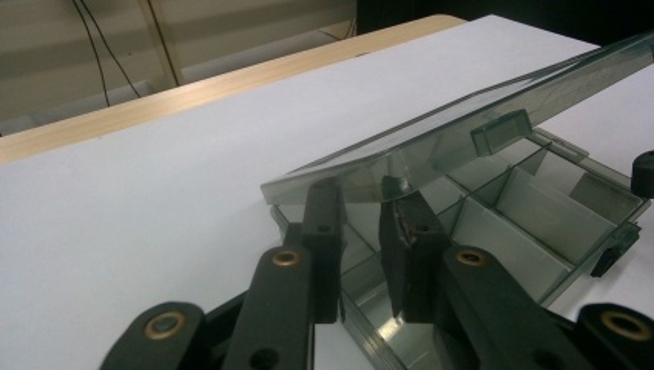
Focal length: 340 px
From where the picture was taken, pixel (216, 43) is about 1.435m away.
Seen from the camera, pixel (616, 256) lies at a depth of 0.187m.
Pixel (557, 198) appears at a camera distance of 0.202m.
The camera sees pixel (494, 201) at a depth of 0.236m.
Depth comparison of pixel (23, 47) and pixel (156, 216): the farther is pixel (23, 47).
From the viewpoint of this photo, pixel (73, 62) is 1.138m away.
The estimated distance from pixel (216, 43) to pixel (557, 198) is 1.510m.
